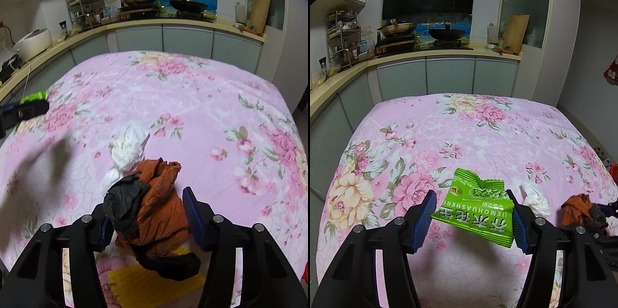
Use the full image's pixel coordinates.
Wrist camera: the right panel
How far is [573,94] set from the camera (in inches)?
67.99

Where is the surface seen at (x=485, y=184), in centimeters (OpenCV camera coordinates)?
(1.7, 2.5, 11.8)

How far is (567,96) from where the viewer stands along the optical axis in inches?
73.45

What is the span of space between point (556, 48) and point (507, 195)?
114.3cm

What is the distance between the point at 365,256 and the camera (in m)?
0.05

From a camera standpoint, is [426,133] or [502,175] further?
[426,133]

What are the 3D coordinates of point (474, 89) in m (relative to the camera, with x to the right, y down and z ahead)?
(0.080, -0.529, 1.117)

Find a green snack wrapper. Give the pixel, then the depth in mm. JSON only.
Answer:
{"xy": [475, 209], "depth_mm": 94}

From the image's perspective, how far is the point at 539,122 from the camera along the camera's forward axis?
361 mm

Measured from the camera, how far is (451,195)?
10.4 centimetres

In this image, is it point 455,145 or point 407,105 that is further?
point 407,105

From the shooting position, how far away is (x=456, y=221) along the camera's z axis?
93 mm

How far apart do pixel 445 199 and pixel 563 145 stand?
13.43 inches

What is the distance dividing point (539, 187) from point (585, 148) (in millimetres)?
240

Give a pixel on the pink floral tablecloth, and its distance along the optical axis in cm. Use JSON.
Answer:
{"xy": [469, 132], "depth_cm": 30.9}

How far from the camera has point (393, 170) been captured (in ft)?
0.75

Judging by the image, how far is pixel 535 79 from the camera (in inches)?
34.69

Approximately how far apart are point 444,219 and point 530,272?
0.07 m

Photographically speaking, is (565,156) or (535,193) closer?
(535,193)
